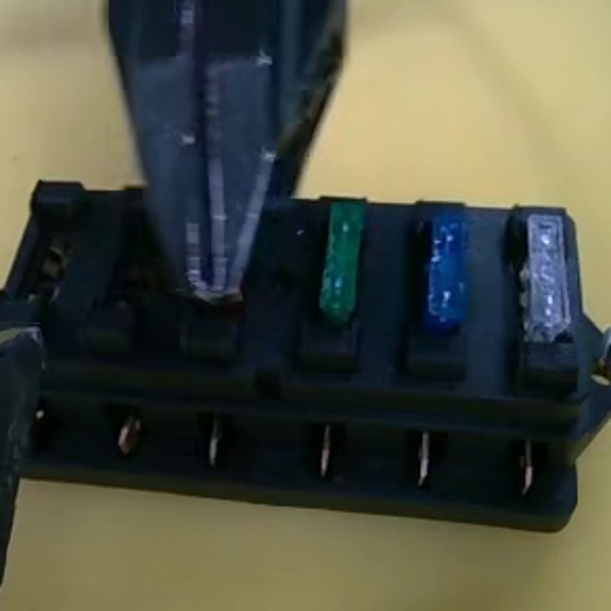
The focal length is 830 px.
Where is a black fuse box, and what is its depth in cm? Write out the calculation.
Location: (245, 400)
Opposite edges: (289, 503), (309, 202)
Span in the image = sqrt((309 - 289)^2 + (503 - 202)^2) = 302 px
Physical span: about 4.7 cm
Depth = focal length * physical span / span in the image = 830 * 4.7 / 302 = 12.9 cm
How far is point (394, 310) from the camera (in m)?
0.120
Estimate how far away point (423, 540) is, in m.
0.129
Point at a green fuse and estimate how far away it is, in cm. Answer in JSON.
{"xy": [348, 212], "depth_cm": 12.4}
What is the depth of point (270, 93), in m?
0.102
